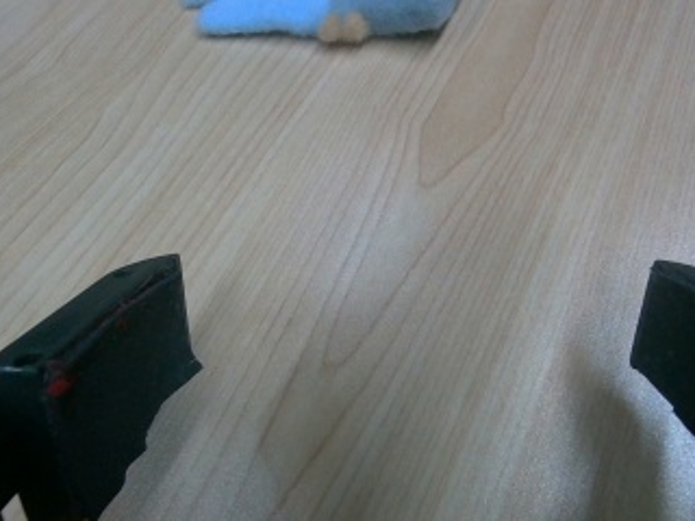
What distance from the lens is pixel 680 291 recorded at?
74mm

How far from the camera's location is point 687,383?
7.4cm

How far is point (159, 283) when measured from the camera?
0.083 metres

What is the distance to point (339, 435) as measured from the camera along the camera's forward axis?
10.7 cm

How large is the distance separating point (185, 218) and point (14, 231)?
0.063m

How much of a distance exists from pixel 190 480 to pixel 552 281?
9.9 cm

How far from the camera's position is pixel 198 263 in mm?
140

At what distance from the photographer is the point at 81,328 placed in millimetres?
66

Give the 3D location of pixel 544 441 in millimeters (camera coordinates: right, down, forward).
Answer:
(42, 39, 98)

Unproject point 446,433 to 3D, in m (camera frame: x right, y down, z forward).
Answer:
(0.022, 0.038, 0.103)

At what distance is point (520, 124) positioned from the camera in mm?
143

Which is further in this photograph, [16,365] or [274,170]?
[274,170]

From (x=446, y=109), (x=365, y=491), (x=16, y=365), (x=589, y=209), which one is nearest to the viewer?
(x=16, y=365)

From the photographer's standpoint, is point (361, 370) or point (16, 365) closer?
point (16, 365)

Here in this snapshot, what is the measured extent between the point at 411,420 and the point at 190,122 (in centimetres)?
13.0

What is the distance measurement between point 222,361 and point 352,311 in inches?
1.41

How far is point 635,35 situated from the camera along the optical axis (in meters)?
0.153
